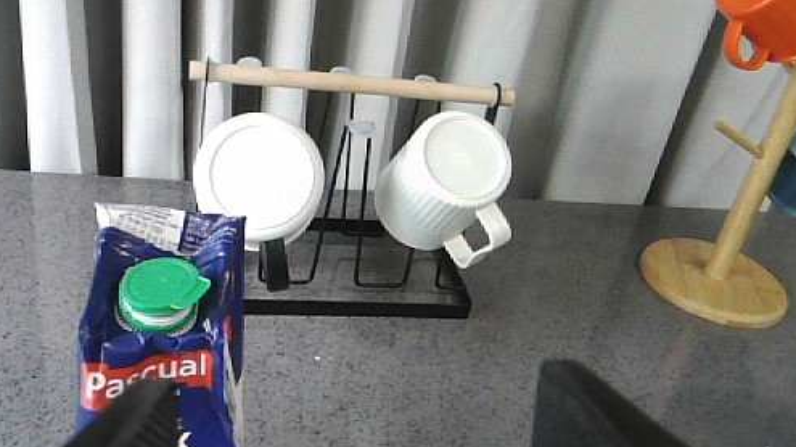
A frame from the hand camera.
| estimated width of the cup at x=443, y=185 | 4.0 inches |
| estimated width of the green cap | 1.3 inches |
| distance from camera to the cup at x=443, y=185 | 21.8 inches |
